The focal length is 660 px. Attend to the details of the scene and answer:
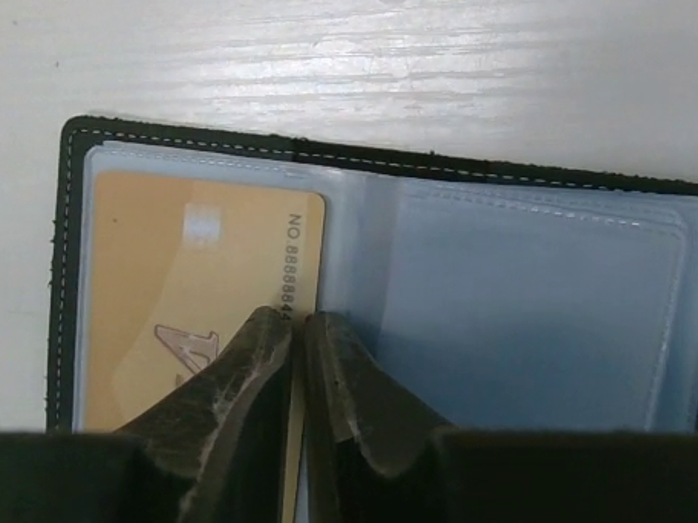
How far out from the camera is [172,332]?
155mm

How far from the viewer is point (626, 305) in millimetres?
136

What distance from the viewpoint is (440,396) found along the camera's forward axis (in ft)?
0.47

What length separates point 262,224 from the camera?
0.485ft

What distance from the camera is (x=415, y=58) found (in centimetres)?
14.3

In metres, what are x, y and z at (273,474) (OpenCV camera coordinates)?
(-0.014, 0.040, 0.123)

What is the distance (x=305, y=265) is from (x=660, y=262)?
2.85 inches

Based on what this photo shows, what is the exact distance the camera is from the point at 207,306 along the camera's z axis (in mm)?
153

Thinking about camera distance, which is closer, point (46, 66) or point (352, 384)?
point (352, 384)

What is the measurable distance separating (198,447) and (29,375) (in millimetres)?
124

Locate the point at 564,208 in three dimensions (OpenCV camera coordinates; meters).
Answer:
(0.043, -0.011, 0.136)

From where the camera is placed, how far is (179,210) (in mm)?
151

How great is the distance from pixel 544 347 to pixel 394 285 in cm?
3.3

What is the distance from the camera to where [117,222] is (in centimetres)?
15.6

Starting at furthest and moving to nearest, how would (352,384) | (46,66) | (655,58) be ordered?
1. (46,66)
2. (655,58)
3. (352,384)

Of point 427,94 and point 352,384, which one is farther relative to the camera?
point 427,94

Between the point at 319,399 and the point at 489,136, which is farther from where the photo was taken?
the point at 489,136

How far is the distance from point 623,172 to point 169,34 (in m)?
0.11

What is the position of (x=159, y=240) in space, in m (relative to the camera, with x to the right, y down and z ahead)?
(-0.045, -0.005, 0.153)

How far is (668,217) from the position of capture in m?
0.13

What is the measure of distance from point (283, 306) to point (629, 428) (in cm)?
7.7

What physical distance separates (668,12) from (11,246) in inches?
6.44

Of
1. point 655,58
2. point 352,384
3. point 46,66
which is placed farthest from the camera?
point 46,66
